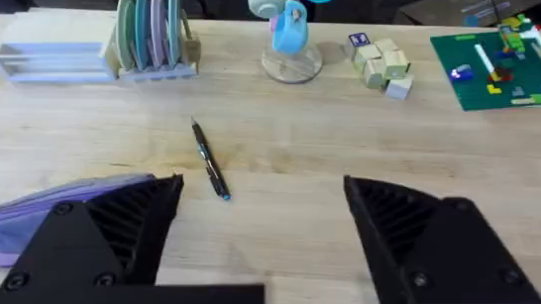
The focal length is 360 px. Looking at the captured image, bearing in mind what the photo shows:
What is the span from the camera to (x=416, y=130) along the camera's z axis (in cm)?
53.8

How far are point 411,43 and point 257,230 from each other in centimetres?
42.7

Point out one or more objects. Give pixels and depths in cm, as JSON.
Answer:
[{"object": "bag", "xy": [13, 229], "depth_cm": 37.8}, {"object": "pen", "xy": [210, 159], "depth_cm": 50.5}]

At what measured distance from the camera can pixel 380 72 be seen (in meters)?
0.555

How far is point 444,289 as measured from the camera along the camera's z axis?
10.3 cm

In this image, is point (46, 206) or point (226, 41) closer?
point (46, 206)

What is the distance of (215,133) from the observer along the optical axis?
53.7 centimetres

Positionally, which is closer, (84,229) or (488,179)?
(84,229)

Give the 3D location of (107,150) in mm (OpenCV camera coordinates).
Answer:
(-239, -3, 524)

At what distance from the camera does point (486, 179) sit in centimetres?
49.5

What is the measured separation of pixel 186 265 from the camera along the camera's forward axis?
43.6cm

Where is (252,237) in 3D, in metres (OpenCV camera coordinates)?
(-0.023, 0.107, 0.455)

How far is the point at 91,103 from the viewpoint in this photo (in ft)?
1.868

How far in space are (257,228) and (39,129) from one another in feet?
1.221

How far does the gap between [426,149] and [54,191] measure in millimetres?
475

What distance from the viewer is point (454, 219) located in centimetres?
13.0

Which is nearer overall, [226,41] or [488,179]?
[488,179]

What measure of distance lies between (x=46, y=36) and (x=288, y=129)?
0.422 m
